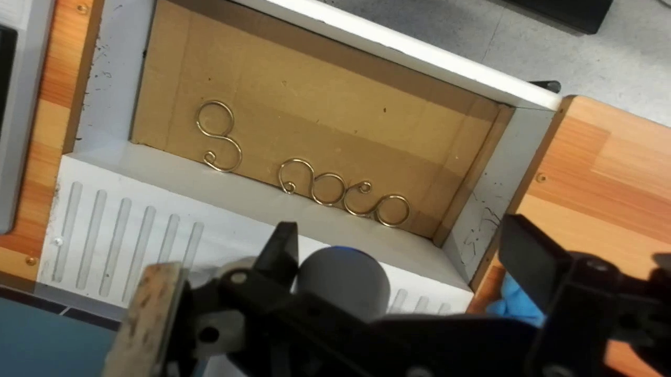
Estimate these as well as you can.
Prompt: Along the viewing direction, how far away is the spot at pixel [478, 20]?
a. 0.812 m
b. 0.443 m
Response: a.

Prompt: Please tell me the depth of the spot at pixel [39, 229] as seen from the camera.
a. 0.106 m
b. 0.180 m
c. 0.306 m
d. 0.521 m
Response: c.

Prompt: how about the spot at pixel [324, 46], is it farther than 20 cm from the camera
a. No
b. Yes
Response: b.

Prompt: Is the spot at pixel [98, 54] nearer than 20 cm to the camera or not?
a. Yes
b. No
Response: b.

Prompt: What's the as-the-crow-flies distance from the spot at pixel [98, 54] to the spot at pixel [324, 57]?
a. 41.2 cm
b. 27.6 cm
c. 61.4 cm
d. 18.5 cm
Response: d.

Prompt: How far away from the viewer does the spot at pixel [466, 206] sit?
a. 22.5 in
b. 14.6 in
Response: b.

